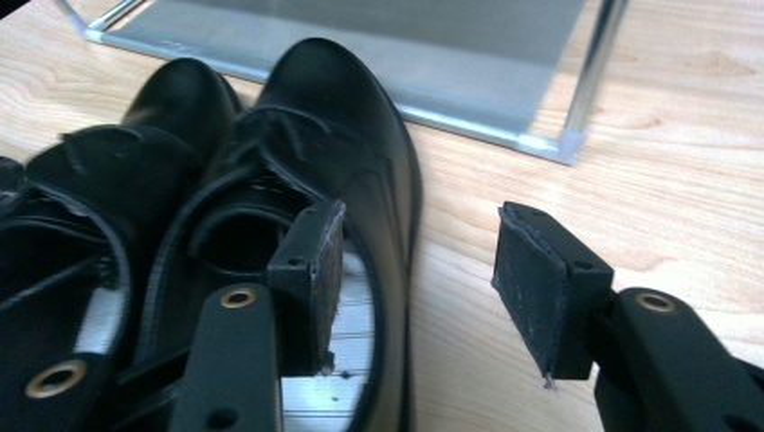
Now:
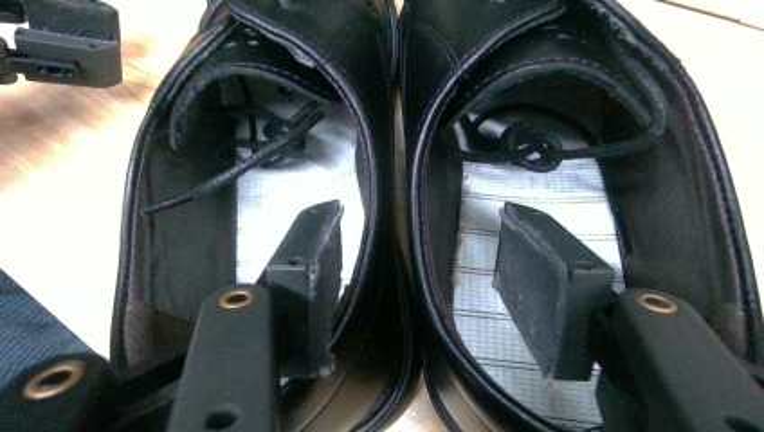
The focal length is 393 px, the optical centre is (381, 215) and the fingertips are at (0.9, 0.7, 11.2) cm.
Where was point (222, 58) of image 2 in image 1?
[19, 212]
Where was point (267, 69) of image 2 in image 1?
[48, 220]
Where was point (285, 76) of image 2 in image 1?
[63, 224]
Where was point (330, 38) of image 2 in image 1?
[104, 194]
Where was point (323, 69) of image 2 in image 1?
[93, 217]
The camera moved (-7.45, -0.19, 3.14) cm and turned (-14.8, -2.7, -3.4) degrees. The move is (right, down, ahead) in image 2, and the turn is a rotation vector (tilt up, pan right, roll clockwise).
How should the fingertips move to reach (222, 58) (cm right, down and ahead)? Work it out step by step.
In image 1: (19, 212)
Lens distortion: small
Corrected for the turn = (19, 212) rotated by (14.8, 2.7, 3.4) degrees = (41, 89)
Shift in x = 41 − 222 = -181 px
Pixels from centre = 41 − 381 = -340 px
Depth = (focal length × move right − pixels from centre × move ahead) ÷ shift = (393 × (-7.45) − (-340) × 3.14) ÷ (-181) = (-2927.85 − (-1067.6)) ÷ (-181) = -1860.25 ÷ (-181) = 10.3 cm
Right of the camera = (x − centre x) × depth ÷ focal length = (222 − 381) × 10.3 ÷ 393 = -4.2 cm
Down from the camera = (y − centre y) × depth ÷ focal length = (58 − 215) × 10.3 ÷ 393 = -4.1 cm
From the fingertips = (right, down, depth) − fingertips = (-4.2, -4.1, 10.3) − (0.9, 0.7, 11.2) = (-5.1, -4.8, -0.9) cm
Would closing now pinch that exact spot? no
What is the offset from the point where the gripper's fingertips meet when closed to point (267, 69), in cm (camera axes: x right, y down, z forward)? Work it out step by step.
In image 1: (48, 220)
Lens distortion: small
Corrected for the turn = (48, 220) rotated by (14.8, 2.7, 3.4) degrees = (71, 99)
Shift in x = 71 − 267 = -196 px
Pixels from centre = 71 − 381 = -310 px
Depth = (focal length × move right − pixels from centre × move ahead) ÷ shift = (393 × (-7.45) − (-310) × 3.14) ÷ (-196) = (-2927.85 − (-973.4)) ÷ (-196) = -1954.45 ÷ (-196) = 10.0 cm
Right of the camera = (x − centre x) × depth ÷ focal length = (267 − 381) × 10.0 ÷ 393 = -2.9 cm
Down from the camera = (y − centre y) × depth ÷ focal length = (69 − 215) × 10.0 ÷ 393 = -3.7 cm
From the fingertips = (right, down, depth) − fingertips = (-2.9, -3.7, 10.0) − (0.9, 0.7, 11.2) = (-3.8, -4.4, -1.2) cm
Would closing now pinch that exact spot? no
